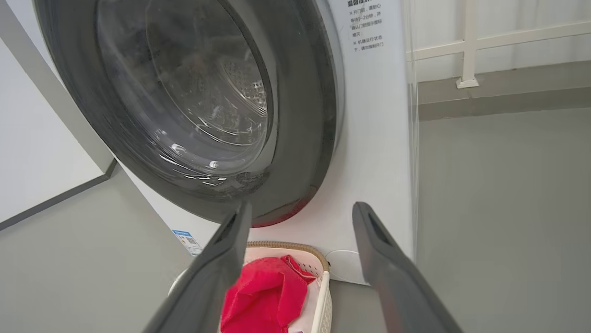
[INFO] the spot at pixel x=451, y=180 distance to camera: 736 millimeters.
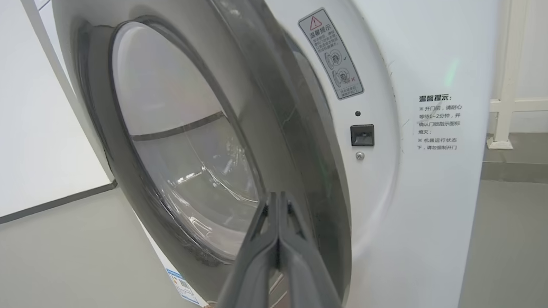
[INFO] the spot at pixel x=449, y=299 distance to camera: 267 millimeters.
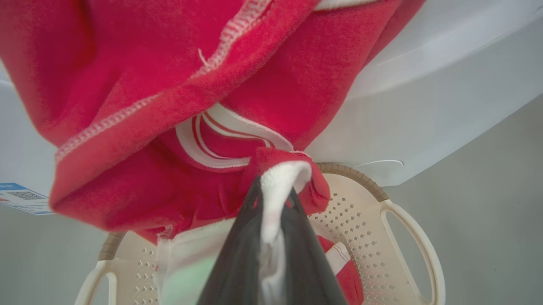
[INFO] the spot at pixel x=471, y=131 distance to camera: 199 millimeters.
